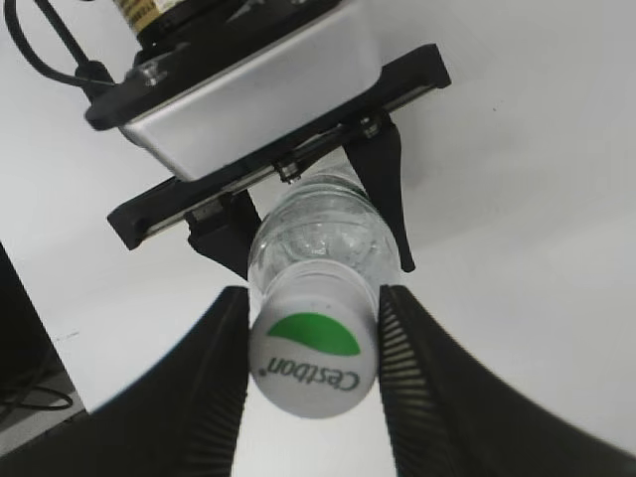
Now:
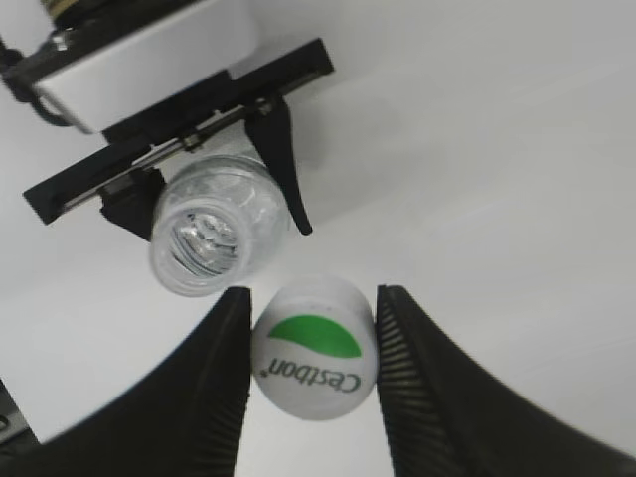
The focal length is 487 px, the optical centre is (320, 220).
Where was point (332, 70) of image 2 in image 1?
[448, 83]
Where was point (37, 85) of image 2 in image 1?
[126, 128]
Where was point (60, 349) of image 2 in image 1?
[144, 369]
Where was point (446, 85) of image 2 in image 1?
[581, 91]
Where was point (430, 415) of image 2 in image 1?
on the gripper
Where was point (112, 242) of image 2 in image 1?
[198, 263]
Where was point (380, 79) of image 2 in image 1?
[498, 85]
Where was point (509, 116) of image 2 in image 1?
out of view
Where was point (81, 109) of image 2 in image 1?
[178, 156]
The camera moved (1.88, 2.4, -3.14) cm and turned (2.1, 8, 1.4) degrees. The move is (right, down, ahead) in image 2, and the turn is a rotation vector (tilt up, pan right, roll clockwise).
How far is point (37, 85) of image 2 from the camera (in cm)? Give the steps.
Same point in image 1: (126, 128)
Lens distortion: small
Corrected for the turn = (126, 128) rotated by (-2.1, -8, -1.4) degrees = (41, 147)
Parallax in y = 147 - 85 = 62 px
Pixels from centre = 147 - 220 = -73 px
Depth = (focal length * move down - pixels from centre * move ahead) / parallax = (487 * 2.4 - (-73) * (-3.14)) / 62 = (1168.8 - 229.22) / 62 = 939.58 / 62 = 15.2 cm
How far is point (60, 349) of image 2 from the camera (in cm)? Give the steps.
Same point in image 1: (144, 369)
Lens distortion: small
Corrected for the turn = (144, 369) rotated by (-2.1, -8, -1.4) degrees = (64, 404)
Parallax in y = 404 - 349 = 55 px
Pixels from centre = 404 - 220 = 184 px
Depth = (focal length * move down - pixels from centre * move ahead) / parallax = (487 * 2.4 - 184 * (-3.14)) / 55 = (1168.8 - (-577.76)) / 55 = 1746.56 / 55 = 31.8 cm
